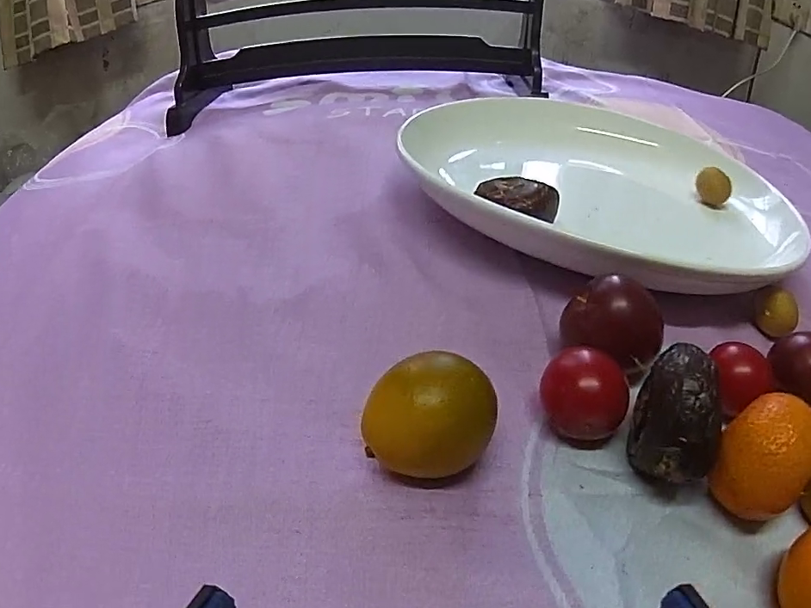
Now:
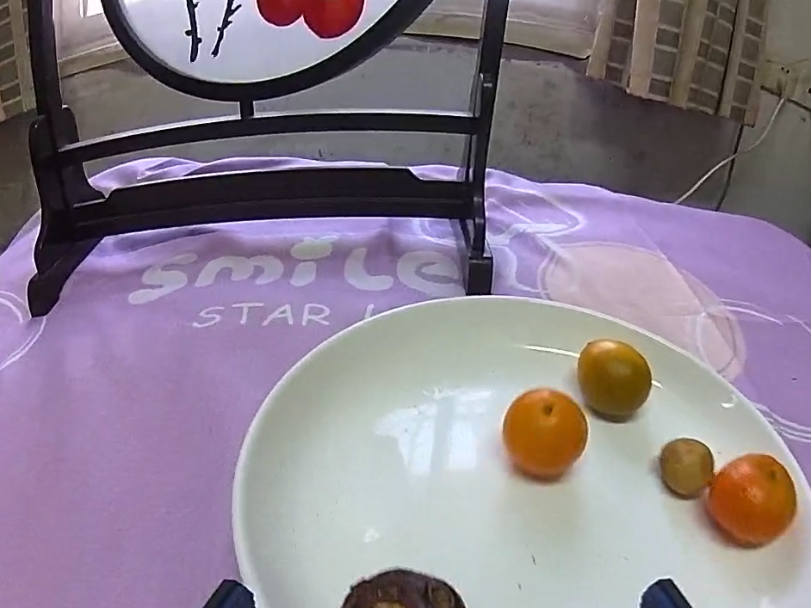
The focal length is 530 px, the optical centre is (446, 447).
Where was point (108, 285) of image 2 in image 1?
[238, 113]
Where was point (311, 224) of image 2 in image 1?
[404, 77]
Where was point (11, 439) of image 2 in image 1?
[179, 175]
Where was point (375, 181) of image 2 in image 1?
[454, 46]
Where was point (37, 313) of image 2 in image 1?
[173, 133]
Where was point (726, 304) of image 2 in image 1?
[730, 140]
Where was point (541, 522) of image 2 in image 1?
[599, 198]
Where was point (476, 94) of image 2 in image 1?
out of view
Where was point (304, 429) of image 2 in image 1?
[432, 142]
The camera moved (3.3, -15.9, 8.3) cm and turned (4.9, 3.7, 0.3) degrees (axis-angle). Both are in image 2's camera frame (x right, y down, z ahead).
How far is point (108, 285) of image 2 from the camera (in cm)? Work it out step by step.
Match in image 1: (238, 113)
Lens distortion: too large to triangulate
Depth ≈ 33.0 cm
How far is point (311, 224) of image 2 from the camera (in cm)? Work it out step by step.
Match in image 1: (404, 77)
Lens distortion: too large to triangulate
Depth ≈ 39.6 cm
